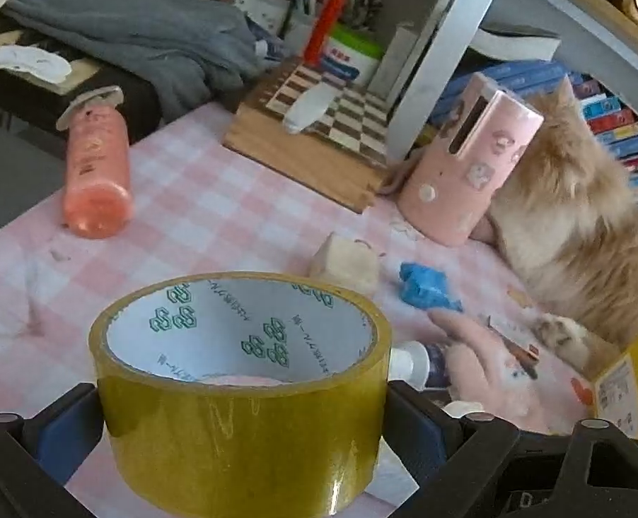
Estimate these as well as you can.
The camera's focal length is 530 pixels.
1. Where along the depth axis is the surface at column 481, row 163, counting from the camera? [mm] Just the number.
473
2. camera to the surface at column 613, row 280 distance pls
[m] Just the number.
0.497
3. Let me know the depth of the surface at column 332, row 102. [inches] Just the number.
22.2
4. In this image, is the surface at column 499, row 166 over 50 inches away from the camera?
No
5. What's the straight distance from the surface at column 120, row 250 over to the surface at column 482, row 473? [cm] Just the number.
26.4
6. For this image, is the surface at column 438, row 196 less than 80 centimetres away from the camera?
Yes
